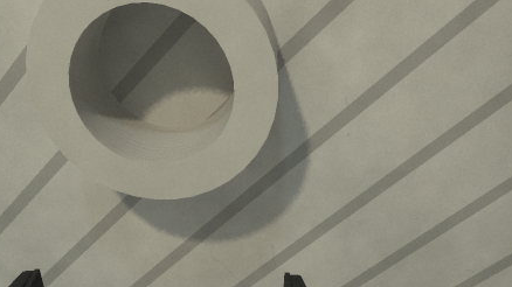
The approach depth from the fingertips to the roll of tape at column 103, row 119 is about 12.8 cm.
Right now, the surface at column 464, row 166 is 21.3 cm from the gripper tips.
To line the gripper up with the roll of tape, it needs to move 4.7 cm left.
